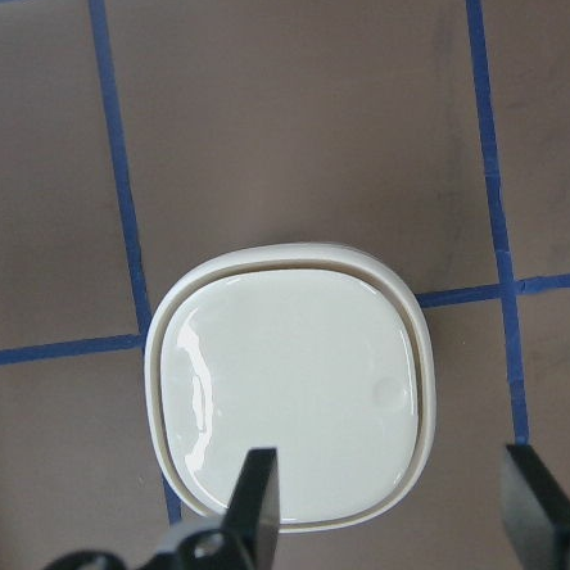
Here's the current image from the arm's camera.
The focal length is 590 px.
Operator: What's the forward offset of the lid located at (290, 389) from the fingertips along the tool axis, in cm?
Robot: Estimated 10.6 cm.
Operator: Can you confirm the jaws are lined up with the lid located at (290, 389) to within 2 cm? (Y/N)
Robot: N.
